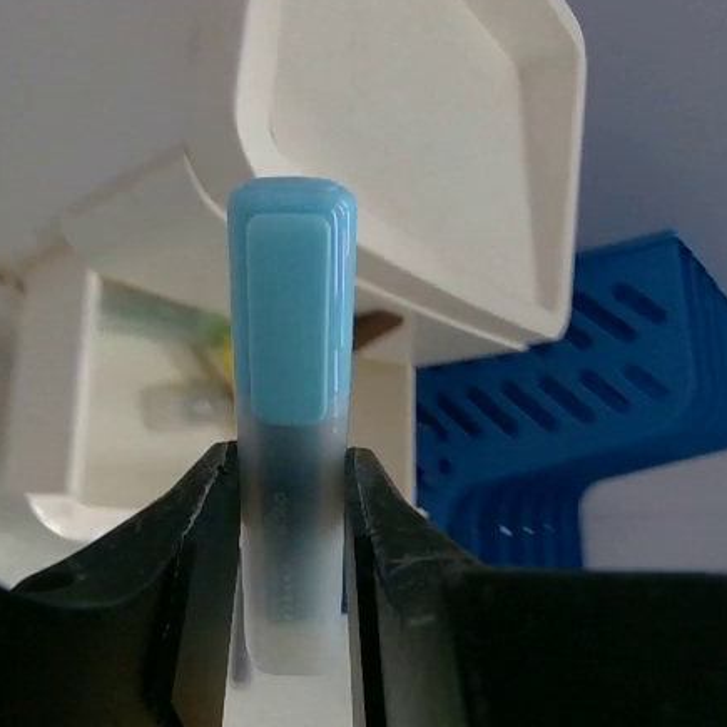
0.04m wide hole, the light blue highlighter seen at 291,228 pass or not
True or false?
true
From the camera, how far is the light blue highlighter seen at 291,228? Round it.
11cm
